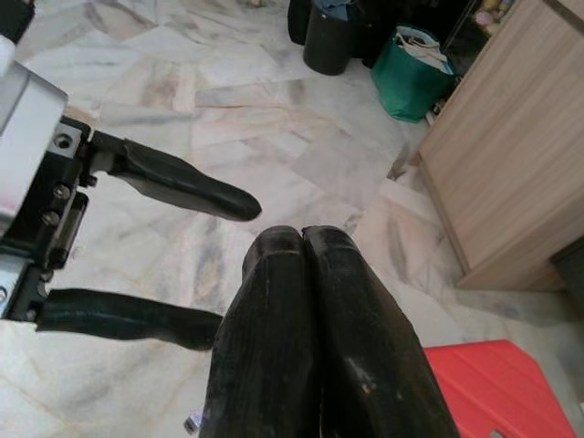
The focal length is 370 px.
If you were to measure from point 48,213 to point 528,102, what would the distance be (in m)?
1.128

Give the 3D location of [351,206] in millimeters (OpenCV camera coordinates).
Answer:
(208, -34, 1267)

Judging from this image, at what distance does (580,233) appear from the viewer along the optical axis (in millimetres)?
949

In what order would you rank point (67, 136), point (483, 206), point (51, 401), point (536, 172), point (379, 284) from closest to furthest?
point (379, 284)
point (67, 136)
point (51, 401)
point (536, 172)
point (483, 206)

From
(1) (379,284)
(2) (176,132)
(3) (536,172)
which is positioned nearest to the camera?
(1) (379,284)

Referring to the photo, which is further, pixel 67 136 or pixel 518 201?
pixel 518 201

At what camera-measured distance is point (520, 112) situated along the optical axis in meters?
0.981

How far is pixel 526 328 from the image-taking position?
114.0 cm

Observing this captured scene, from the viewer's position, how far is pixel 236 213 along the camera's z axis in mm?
181

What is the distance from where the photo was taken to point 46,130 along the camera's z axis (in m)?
0.110

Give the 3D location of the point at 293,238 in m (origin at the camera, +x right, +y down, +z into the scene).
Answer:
(0.000, 0.005, 0.083)

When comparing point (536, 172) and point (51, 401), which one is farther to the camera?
point (536, 172)

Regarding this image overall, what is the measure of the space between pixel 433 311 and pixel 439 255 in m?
0.219

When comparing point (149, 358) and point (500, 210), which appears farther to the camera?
point (500, 210)

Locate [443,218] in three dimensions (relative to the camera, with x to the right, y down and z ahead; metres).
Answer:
(0.527, 0.007, 1.268)

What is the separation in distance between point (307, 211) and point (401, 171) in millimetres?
475

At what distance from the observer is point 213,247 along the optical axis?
1.050m

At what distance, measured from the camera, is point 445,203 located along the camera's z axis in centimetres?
124.8

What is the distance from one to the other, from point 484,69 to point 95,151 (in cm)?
124.1

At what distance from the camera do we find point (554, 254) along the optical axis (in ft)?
3.357

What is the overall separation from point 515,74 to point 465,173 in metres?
0.306

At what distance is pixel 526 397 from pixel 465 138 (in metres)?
0.846

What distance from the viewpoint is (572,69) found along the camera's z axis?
0.859 meters
